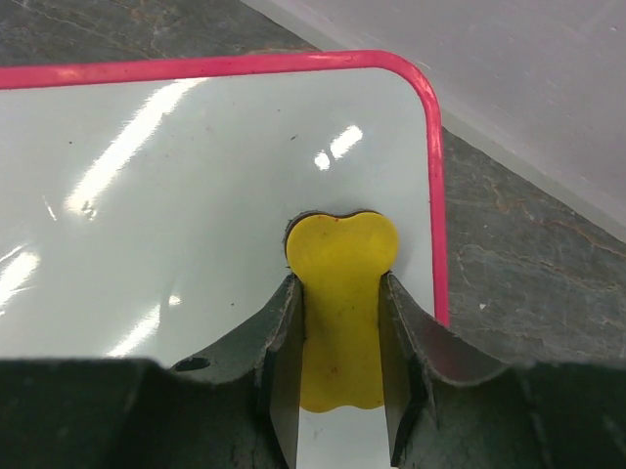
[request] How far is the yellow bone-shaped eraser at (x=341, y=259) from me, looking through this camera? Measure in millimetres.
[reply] 138 mm
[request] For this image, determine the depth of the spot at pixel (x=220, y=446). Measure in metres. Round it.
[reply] 0.05 m
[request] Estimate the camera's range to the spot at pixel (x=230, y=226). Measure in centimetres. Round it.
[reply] 18 cm
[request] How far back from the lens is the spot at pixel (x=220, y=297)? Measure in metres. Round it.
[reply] 0.18 m
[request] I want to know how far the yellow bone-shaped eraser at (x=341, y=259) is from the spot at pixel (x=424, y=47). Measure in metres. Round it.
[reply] 0.28 m
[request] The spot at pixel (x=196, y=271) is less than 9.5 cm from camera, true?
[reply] no
